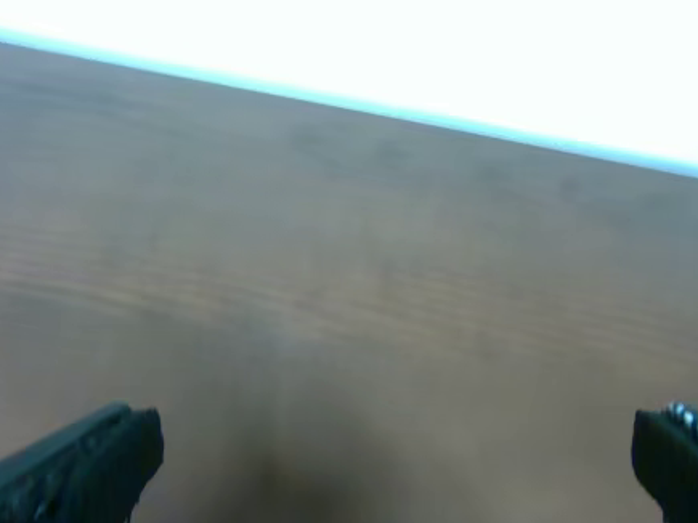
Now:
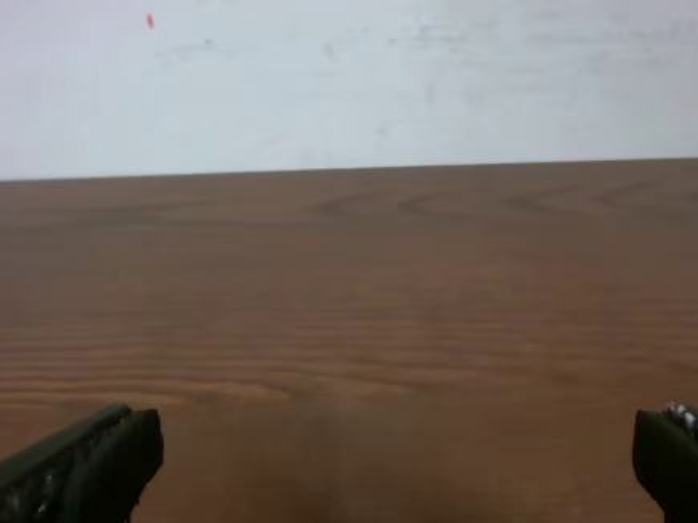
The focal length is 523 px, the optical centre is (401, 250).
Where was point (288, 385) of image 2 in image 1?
[240, 315]
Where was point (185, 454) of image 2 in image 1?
[135, 365]
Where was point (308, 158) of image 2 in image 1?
[289, 83]
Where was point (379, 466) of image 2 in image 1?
[315, 404]
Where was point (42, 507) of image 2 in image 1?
on the gripper
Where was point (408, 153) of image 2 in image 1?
[389, 101]
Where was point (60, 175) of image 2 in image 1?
[19, 43]
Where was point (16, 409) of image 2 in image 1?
out of view
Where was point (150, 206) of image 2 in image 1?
[117, 100]
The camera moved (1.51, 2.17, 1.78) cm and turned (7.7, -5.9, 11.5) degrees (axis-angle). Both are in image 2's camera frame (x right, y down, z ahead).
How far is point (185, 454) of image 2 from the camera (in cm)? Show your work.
Match in image 1: (135, 365)
Lens distortion: small
Without the rotation = (135, 365) rotated by (-7.7, 5.9, -11.5) degrees = (224, 481)
Shift in x = 224 - 185 = 39 px
Pixels from centre = 224 - 401 = -177 px
Depth = (focal length × move right - pixels from centre × move ahead) / shift = (523 × 1.51 - (-177) × 1.78) / 39 = (789.73 - (-315.06)) / 39 = 1104.79 / 39 = 28.3 cm
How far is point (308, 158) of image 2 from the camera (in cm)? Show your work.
Match in image 1: (289, 83)
Lens distortion: small
Without the rotation = (289, 83) rotated by (-7.7, 5.9, -11.5) degrees = (324, 179)
Shift in y = 179 - 158 = 21 px
Pixels from centre = 179 - 250 = -71 px
Depth = (focal length × move down - pixels from centre × move ahead) / shift = (523 × 2.17 - (-71) × 1.78) / 21 = (1134.91 - (-126.38)) / 21 = 1261.29 / 21 = 60.1 cm
